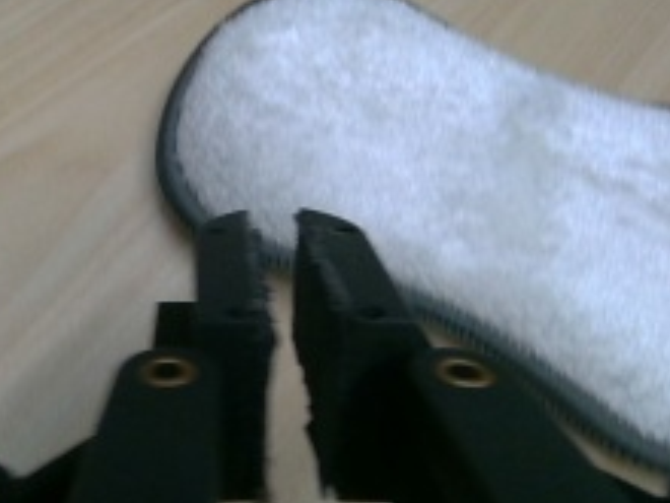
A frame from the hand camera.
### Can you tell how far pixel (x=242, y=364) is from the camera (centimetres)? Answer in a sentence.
Seen from the camera, pixel (x=242, y=364) lies at a depth of 7.9 cm.

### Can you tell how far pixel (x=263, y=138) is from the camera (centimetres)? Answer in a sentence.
Measured from the camera, pixel (x=263, y=138) is 16.2 cm away.

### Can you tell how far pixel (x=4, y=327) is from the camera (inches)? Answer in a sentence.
From where the picture was taken, pixel (x=4, y=327) is about 5.5 in away.

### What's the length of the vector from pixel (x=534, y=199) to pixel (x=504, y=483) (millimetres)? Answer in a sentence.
distance from pixel (x=534, y=199) to pixel (x=504, y=483) is roughly 118 mm

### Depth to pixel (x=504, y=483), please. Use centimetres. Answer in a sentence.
Along the camera's viewing axis, pixel (x=504, y=483) is 5.8 cm out.

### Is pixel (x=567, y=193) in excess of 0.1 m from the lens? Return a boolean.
true

